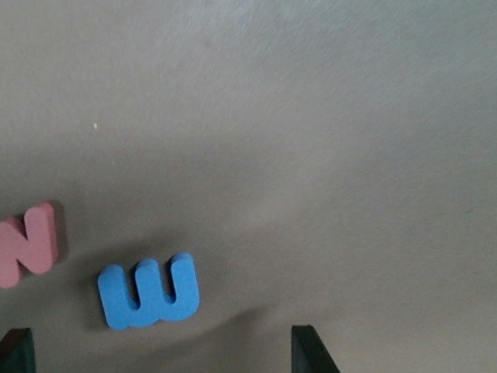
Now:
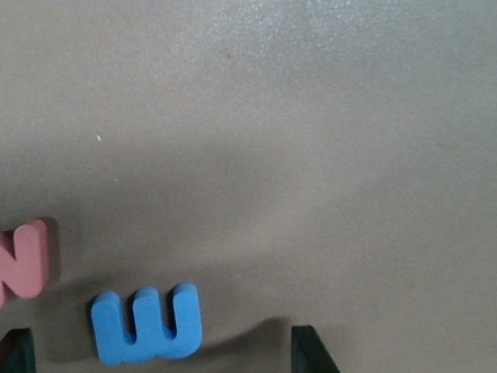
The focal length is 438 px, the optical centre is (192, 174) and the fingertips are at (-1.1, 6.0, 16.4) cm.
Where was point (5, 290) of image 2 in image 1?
[19, 267]
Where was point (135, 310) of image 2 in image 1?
[137, 279]
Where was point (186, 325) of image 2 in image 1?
[184, 290]
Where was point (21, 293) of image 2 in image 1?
[34, 269]
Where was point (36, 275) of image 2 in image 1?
[47, 253]
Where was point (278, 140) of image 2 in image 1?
[258, 118]
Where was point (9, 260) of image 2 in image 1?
[22, 241]
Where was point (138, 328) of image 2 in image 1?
[141, 295]
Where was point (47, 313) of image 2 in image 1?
[58, 287]
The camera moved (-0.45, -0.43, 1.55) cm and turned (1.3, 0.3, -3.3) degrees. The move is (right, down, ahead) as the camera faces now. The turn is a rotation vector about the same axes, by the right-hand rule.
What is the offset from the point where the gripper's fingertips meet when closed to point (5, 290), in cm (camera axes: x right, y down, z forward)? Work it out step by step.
Same point in image 1: (19, 267)
Lens distortion: small
Corrected for the turn = (19, 267) rotated by (-1.3, -0.3, 3.3) degrees = (10, 267)
Parallax in y = 267 - 290 = -23 px
Pixels from centre = 267 - 174 = 93 px
Depth = (focal length × move down - pixels from centre × move ahead) / parallax = (438 × (-0.43) - 93 × 1.55) / (-23) = (-188.34 - 144.15) / (-23) = -332.49 / (-23) = 14.5 cm
Right of the camera = (x - centre x) × depth / focal length = (5 - 192) × 14.5 / 438 = -6.2 cm
Down from the camera = (y - centre y) × depth / focal length = (290 - 174) × 14.5 / 438 = 3.8 cm
Offset = (right, down, depth) - fingertips = (-6.2, 3.8, 14.5) - (-1.1, 6.0, 16.4) = (-5.1, -2.2, -1.9) cm
Between the fingers? no
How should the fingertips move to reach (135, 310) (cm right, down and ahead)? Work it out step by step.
Same point in image 1: (137, 279)
Lens distortion: small
Corrected for the turn = (137, 279) rotated by (-1.3, -0.3, 3.3) degrees = (128, 286)
Parallax in y = 286 - 310 = -24 px
Pixels from centre = 286 - 174 = 112 px
Depth = (focal length × move down - pixels from centre × move ahead) / parallax = (438 × (-0.43) - 112 × 1.55) / (-24) = (-188.34 - 173.6) / (-24) = -361.94 / (-24) = 15.1 cm
Right of the camera = (x - centre x) × depth / focal length = (135 - 192) × 15.1 / 438 = -2.0 cm
Down from the camera = (y - centre y) × depth / focal length = (310 - 174) × 15.1 / 438 = 4.7 cm
Offset = (right, down, depth) - fingertips = (-2.0, 4.7, 15.1) - (-1.1, 6.0, 16.4) = (-0.9, -1.3, -1.3) cm
Between the fingers? maybe
